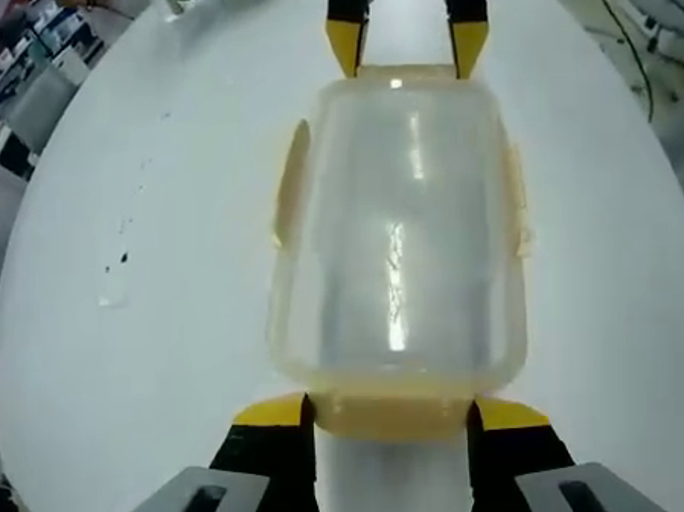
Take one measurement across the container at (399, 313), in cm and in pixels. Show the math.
Actual span: about 16.3 cm
Edges: (279, 252), (521, 252)
Apparent span = 521 - 279 = 242 px
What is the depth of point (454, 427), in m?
0.11
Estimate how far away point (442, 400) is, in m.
0.11
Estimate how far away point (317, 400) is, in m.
0.11
